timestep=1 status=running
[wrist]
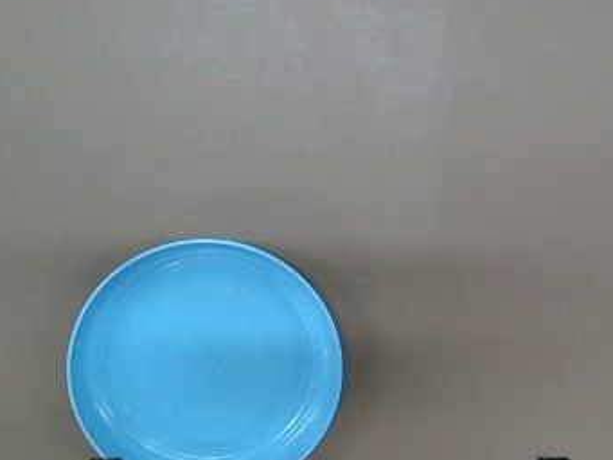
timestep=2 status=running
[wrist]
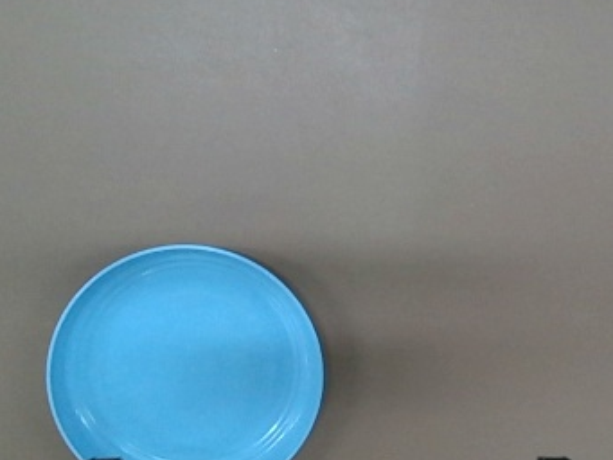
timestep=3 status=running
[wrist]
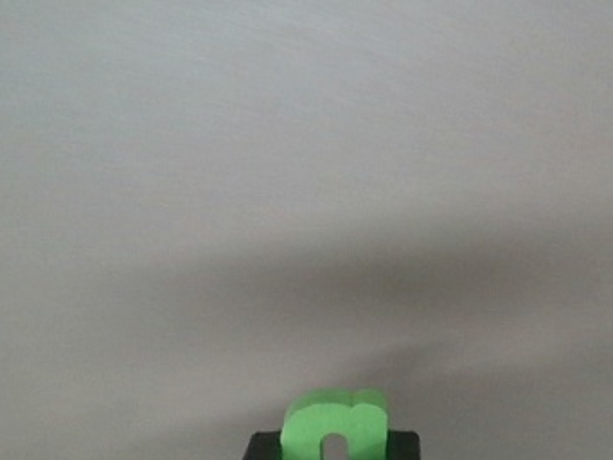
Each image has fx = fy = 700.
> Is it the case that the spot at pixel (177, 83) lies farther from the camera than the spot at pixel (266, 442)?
Yes
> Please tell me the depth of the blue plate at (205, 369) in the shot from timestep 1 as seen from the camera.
Approximately 0.543 metres
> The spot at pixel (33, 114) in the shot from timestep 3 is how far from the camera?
Approximately 0.239 metres
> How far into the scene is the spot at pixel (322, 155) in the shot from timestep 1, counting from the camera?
Approximately 0.523 metres
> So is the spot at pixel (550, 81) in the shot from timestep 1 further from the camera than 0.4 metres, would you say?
Yes
